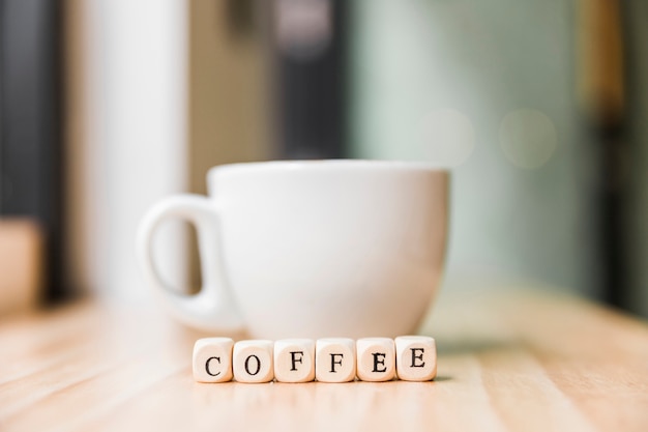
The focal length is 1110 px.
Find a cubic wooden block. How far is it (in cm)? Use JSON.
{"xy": [416, 357], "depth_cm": 35.5}
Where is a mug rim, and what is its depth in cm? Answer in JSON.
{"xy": [329, 165], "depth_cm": 37.9}
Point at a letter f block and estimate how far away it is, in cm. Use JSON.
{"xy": [334, 360], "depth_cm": 35.3}
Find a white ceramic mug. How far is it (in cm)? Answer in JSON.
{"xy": [312, 248], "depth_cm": 38.0}
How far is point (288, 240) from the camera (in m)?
0.383
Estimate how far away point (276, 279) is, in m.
0.386
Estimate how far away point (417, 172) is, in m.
0.387
